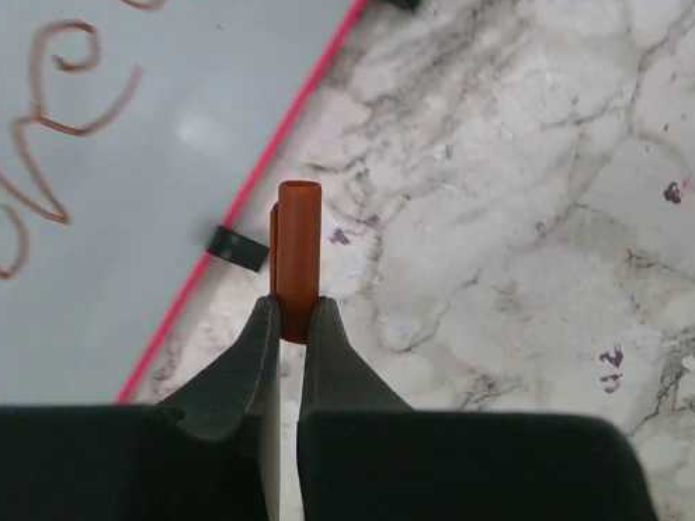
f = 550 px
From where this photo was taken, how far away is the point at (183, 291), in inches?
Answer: ~9.5 in
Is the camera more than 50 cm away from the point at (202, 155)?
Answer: no
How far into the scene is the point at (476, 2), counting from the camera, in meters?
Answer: ~0.257 m
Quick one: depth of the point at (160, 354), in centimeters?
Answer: ~27.0 cm
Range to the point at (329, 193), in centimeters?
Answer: ~26.3 cm
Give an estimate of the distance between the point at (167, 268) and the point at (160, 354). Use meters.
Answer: ~0.062 m
